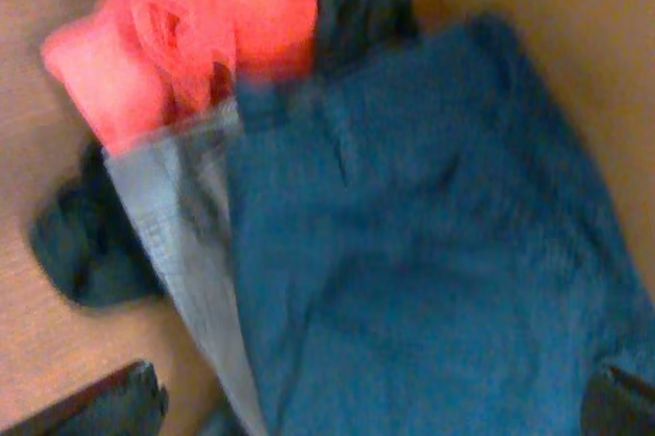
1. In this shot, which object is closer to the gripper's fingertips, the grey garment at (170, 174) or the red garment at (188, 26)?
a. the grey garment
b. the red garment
a
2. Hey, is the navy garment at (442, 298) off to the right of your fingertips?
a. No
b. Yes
b
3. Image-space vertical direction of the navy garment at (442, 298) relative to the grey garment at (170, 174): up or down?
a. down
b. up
a
